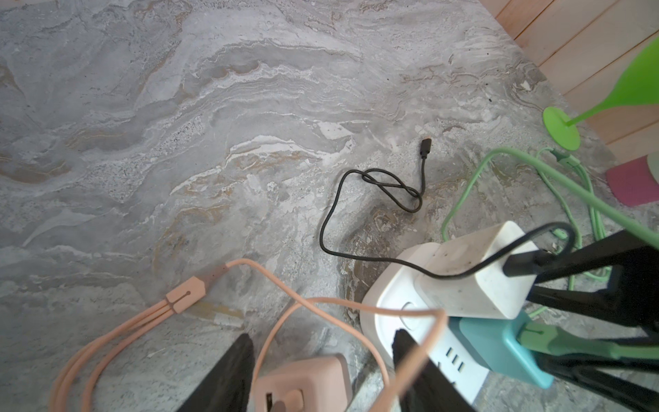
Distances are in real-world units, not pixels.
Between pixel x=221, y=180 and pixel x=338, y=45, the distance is 8 inches.
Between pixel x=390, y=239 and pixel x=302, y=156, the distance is 4 inches.
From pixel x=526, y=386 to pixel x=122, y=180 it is 15 inches.
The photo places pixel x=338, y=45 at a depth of 11 inches.
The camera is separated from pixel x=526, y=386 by 8 inches.
